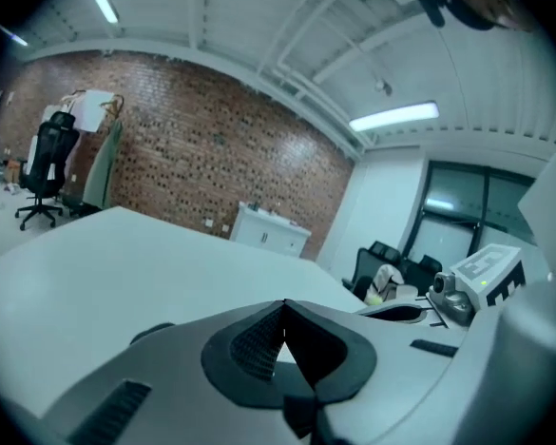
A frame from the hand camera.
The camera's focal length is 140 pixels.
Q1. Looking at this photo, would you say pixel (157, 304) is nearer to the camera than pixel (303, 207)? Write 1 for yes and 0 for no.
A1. 1

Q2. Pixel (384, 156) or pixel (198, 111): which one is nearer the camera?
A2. pixel (198, 111)

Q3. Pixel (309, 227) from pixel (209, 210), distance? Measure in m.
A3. 1.66 m

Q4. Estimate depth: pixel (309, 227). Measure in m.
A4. 2.54 m

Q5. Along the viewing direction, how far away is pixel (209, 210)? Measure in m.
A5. 1.86 m

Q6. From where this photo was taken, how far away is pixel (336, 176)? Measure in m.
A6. 2.52 m

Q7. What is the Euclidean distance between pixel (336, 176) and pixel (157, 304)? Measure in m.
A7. 2.86 m

